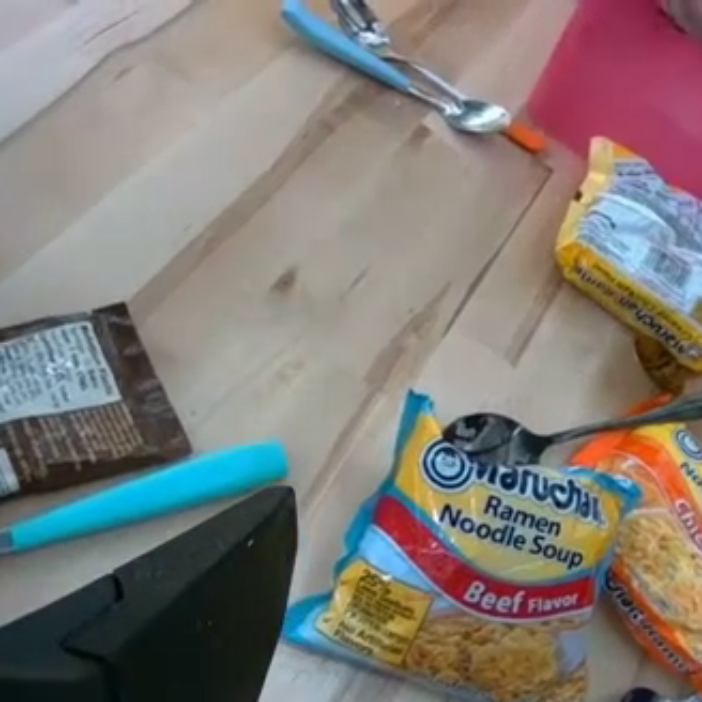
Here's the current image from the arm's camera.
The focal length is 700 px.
1. What horizontal direction in the frame should the blue-handled spoon at (78, 514) be shifted so that it lines up with the gripper?
Options: left | right
right
2. Should the gripper move down or up in the image if it needs to close in on the blue-handled spoon at (78, 514)?
Options: down | up
down
